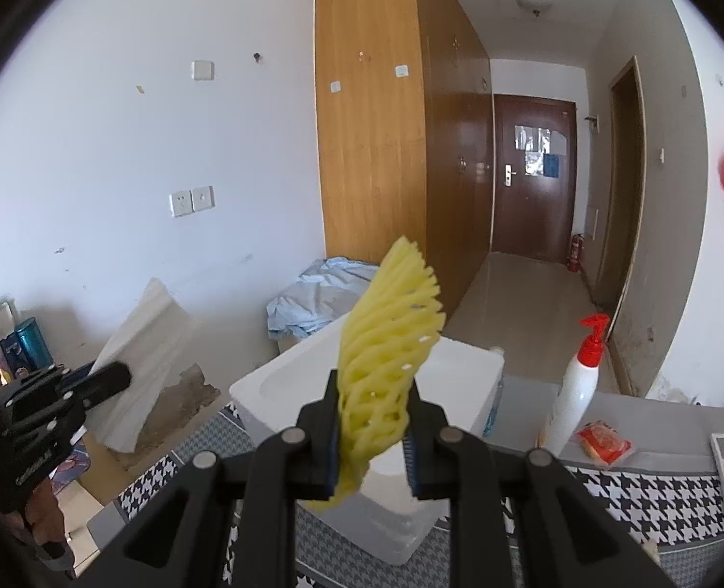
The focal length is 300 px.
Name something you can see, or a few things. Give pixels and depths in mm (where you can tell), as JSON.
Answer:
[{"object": "white foam box", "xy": [448, 374], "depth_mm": 237}, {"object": "yellow foam net sleeve", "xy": [388, 354]}, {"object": "wardrobe", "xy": [370, 142], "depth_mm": 1274}, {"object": "red packet", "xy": [603, 442], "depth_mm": 255}]

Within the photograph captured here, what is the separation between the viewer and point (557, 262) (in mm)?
3100

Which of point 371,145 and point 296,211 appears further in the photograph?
point 296,211

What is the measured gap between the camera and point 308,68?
1.19 meters

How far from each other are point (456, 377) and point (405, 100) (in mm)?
1282

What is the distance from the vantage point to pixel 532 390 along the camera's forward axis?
399 mm

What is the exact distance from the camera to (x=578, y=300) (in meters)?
2.21

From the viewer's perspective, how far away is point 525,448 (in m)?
0.30

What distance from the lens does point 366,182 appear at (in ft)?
4.50

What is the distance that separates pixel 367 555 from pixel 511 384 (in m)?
0.34

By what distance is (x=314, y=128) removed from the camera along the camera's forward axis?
4.465ft

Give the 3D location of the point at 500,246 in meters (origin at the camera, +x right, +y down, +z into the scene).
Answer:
(1.749, -0.616, 3.434)

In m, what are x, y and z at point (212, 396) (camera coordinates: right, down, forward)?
(-0.653, 0.439, 1.123)

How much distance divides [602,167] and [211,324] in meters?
3.31

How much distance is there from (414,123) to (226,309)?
1.14 metres

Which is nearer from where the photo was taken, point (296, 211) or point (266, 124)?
point (266, 124)

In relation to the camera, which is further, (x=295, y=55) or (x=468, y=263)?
(x=468, y=263)

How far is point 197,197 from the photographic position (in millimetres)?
937
